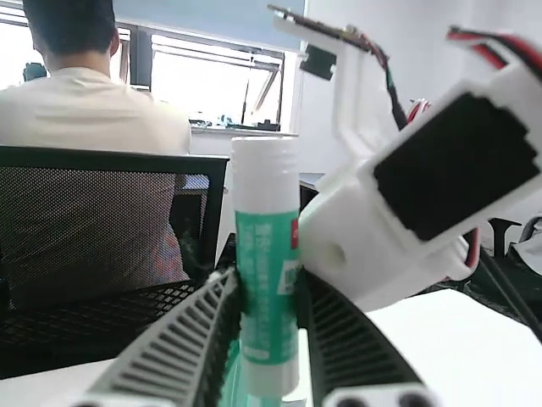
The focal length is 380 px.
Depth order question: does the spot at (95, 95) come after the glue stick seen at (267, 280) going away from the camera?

Yes

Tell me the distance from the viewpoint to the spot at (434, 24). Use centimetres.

Maybe 312.7 centimetres.

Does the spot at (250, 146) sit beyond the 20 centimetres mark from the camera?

No

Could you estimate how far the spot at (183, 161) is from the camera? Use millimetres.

I'd estimate 630 millimetres.

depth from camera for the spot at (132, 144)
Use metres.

0.720 metres from the camera.

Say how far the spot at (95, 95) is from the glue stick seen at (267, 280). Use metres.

I get 0.707 metres.

